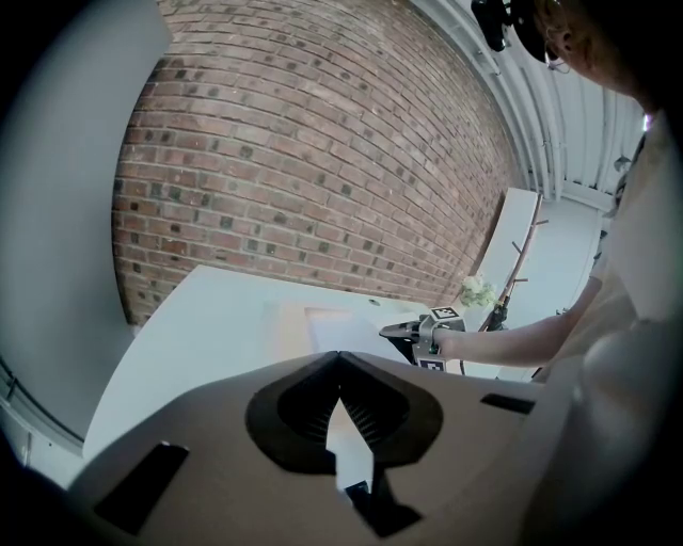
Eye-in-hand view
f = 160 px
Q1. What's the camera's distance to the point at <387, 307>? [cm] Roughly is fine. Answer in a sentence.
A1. The point at <387, 307> has a depth from the camera of 74 cm.

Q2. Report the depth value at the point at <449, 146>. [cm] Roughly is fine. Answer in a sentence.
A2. Seen from the camera, the point at <449, 146> lies at a depth of 63 cm.

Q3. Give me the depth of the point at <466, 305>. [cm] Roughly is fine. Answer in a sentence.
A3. The z-distance from the camera to the point at <466, 305> is 56 cm.

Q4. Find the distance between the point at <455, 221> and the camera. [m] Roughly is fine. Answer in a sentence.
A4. The point at <455, 221> sits 0.86 m from the camera.

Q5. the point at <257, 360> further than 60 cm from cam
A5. No.

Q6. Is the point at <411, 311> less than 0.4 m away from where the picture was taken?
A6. No.

